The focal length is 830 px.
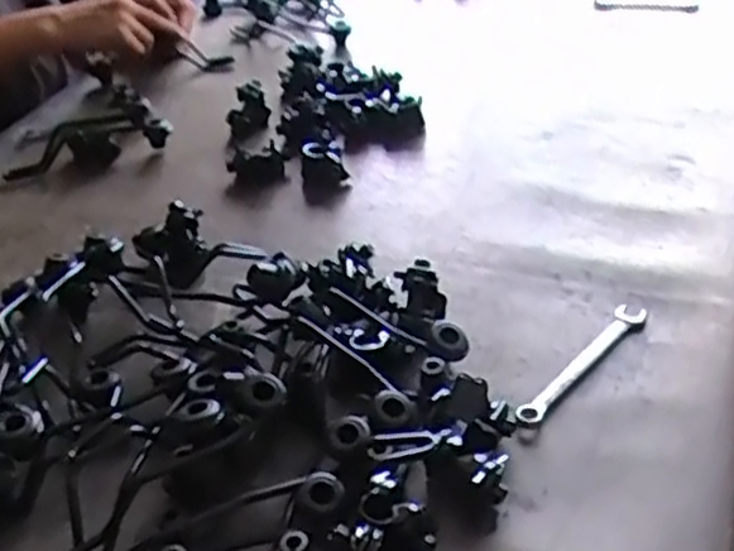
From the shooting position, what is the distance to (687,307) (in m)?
0.73

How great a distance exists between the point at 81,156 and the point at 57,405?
1.369ft

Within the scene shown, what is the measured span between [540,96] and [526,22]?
0.29m

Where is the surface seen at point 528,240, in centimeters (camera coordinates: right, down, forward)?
(16.0, -3.4, 81.9)

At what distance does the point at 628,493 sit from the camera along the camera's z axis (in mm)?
578

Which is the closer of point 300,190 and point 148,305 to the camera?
point 148,305

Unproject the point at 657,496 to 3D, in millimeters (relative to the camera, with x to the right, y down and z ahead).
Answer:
(203, 154, 576)

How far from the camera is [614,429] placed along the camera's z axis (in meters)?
0.62

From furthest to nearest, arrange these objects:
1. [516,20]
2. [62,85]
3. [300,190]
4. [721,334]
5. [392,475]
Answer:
[516,20] > [62,85] > [300,190] > [721,334] > [392,475]

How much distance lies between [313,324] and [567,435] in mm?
212

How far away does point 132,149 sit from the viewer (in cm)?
98.5

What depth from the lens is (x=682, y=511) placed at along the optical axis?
1.857 feet

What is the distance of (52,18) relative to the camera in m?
1.03

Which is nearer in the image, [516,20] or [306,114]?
[306,114]

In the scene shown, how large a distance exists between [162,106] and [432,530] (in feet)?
2.53

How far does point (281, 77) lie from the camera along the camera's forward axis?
1.06 metres

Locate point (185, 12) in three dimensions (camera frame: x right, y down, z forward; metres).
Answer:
(-0.246, -0.356, 1.136)

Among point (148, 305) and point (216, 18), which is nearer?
point (148, 305)

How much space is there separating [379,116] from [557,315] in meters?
0.35

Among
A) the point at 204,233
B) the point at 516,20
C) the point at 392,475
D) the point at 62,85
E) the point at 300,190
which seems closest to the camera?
the point at 392,475

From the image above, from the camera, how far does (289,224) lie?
0.84 meters

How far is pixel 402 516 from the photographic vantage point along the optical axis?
0.54m
